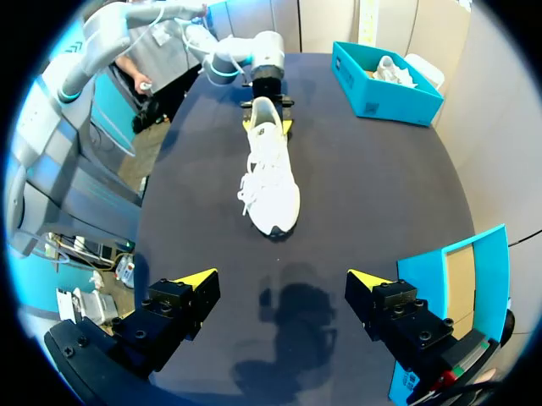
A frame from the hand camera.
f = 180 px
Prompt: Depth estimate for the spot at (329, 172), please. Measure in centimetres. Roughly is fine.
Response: ~39cm

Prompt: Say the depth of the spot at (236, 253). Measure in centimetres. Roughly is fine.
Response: ~34cm

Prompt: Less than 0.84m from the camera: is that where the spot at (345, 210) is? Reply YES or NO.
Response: YES

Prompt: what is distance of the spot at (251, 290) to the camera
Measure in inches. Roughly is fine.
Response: ~12in

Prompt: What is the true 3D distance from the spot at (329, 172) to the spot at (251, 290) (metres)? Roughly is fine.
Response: ~0.30m

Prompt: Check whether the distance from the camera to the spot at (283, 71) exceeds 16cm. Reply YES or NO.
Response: YES

